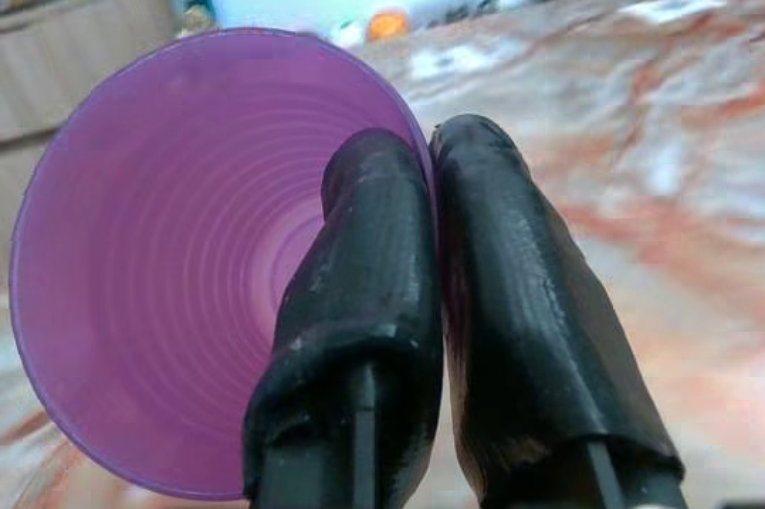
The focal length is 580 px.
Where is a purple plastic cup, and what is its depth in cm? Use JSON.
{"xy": [171, 219], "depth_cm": 12.3}
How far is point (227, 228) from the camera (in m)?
0.135
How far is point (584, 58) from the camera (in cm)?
62.7
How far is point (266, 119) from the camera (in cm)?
12.3
